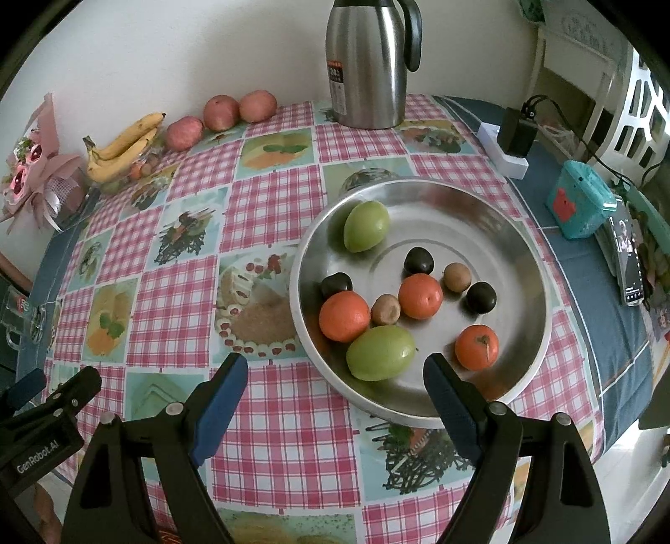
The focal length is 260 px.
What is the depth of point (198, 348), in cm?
21.8
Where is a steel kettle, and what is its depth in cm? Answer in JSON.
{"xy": [366, 104], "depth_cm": 31.8}
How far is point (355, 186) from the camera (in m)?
0.29
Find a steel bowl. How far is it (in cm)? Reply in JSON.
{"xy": [440, 218], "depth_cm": 25.3}
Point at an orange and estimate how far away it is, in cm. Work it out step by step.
Pixel: (345, 312)
Endpoints: (323, 333), (365, 300)
Size in pixels = sqrt((365 - 323)**2 + (333 - 300)**2) = 53 px
Physical size ~ 4.0 cm
Distance = focal length * physical size / size in pixels = 260 * 4.0 / 53 = 19.6 cm
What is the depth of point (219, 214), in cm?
29.4
